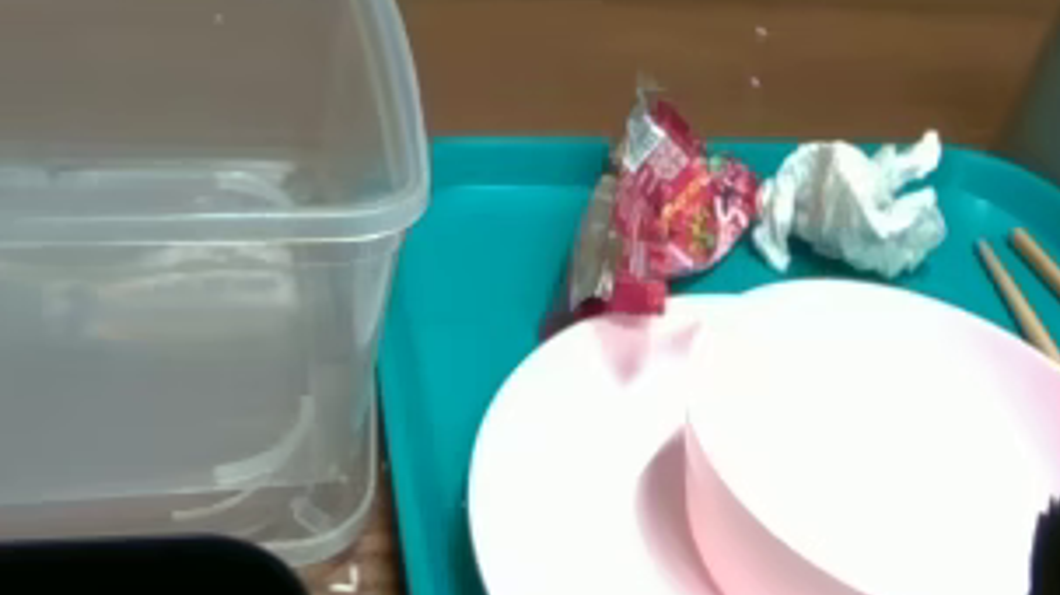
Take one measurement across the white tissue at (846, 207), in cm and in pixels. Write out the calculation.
Physical size ≈ 6.2 cm
Edges: (762, 214), (936, 201)
Size in the image = √((936 - 762)² + (214 - 201)²) = 174 px
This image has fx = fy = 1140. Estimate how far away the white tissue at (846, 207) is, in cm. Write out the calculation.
Distance from the camera = focal length × physical size / size in the image = 1140 × 6.2 / 174 = 40.6 cm
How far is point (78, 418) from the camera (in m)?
0.287
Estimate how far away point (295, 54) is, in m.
0.409
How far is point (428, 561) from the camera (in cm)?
28.5
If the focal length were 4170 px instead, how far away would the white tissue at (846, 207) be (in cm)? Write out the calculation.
Distance from the camera = focal length × physical size / size in the image = 4170 × 6.2 / 174 = 148.6 cm
